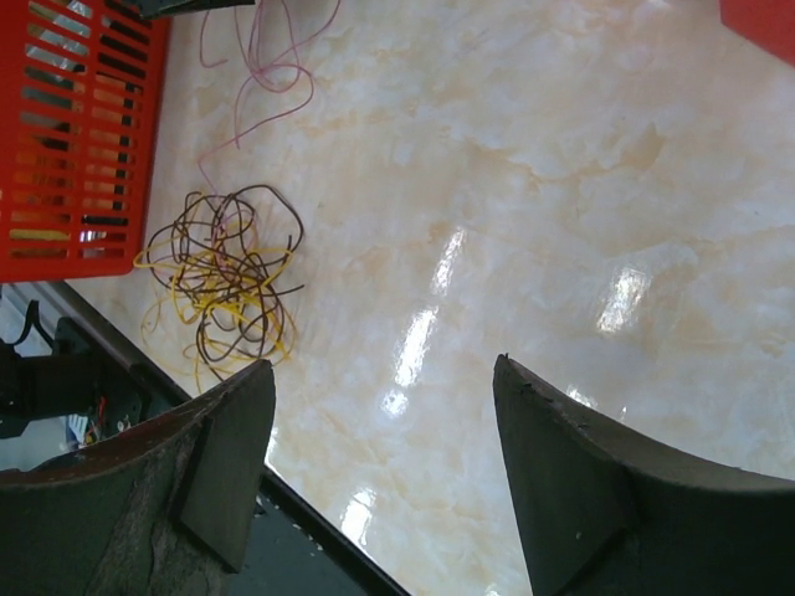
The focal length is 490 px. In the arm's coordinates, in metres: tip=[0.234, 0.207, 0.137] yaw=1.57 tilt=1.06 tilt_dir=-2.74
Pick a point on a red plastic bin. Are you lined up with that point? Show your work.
Red plastic bin: pixel (83, 62)
Where the gripper would land if lowered straight down: (526, 354)
Gap right in the image: about -0.333 m
Gap up in the image: about 0.225 m
Image right, in the arm's axes = (cos(yaw), sin(yaw)) = (cos(1.57), sin(1.57)) = (0.001, 1.000)
Image up, in the arm's axes = (-sin(yaw), cos(yaw)) = (-1.000, 0.001)
Move = gap right * image right + gap up * image up = -0.333 * (0.001, 1.000) + 0.225 * (-1.000, 0.001) = (-0.225, -0.333) m
New position = tip + move = (0.234, 0.207) + (-0.225, -0.333) = (0.009, -0.126) m
Distance to move = sqrt((-0.225)^2 + (-0.333)^2) = 0.402 m
Lined up (within 0.02 m)? 0.402 >= 0.02, so no
